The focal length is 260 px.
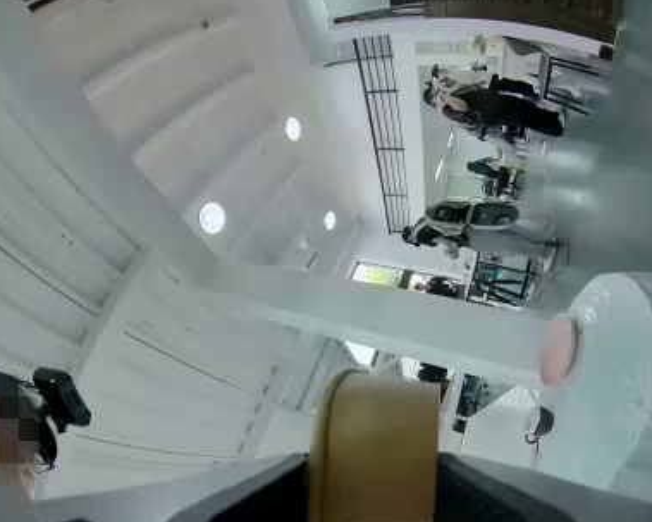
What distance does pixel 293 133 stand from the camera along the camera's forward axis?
19.453 ft

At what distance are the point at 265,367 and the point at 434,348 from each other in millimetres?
2156

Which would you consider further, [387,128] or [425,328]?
[387,128]

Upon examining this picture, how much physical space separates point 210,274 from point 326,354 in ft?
2.98

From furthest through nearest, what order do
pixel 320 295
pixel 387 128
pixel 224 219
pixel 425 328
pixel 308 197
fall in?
1. pixel 308 197
2. pixel 387 128
3. pixel 224 219
4. pixel 320 295
5. pixel 425 328

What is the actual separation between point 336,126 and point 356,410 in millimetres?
6856

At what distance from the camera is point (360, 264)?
294.39 inches

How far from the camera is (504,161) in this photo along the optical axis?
13.685ft

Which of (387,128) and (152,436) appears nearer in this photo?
(152,436)

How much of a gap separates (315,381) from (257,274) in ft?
2.48

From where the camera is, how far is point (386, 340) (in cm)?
104.9

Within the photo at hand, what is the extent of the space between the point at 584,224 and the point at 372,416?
2366 millimetres

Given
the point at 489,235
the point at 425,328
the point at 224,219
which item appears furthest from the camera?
the point at 224,219

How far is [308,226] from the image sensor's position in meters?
7.06

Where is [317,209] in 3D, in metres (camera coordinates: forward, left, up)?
(7.450, 0.250, 1.442)

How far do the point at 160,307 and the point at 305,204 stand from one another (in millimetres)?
5727

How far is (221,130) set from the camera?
4847 millimetres

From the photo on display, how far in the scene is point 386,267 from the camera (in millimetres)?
7027

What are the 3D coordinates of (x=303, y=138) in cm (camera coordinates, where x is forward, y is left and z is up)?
(639.2, 58.5, 298.1)

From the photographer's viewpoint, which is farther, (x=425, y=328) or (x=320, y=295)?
(x=320, y=295)

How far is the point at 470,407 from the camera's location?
276.1 cm

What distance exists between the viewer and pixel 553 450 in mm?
435

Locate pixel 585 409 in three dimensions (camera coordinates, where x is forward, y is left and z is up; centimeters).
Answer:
(37.6, -64.1, -33.1)
